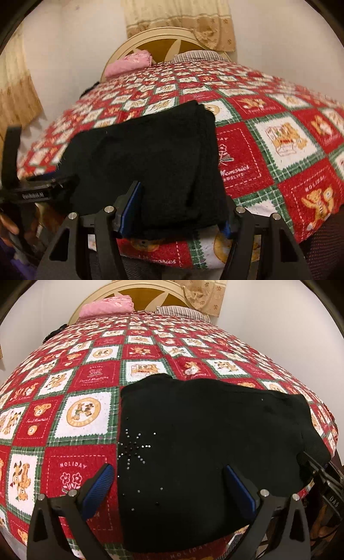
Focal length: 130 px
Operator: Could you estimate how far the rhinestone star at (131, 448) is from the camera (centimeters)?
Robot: About 10.3 centimetres.
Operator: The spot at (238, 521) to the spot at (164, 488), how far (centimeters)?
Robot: About 6.8 centimetres.
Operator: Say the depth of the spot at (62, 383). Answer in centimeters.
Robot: About 17.6 centimetres.
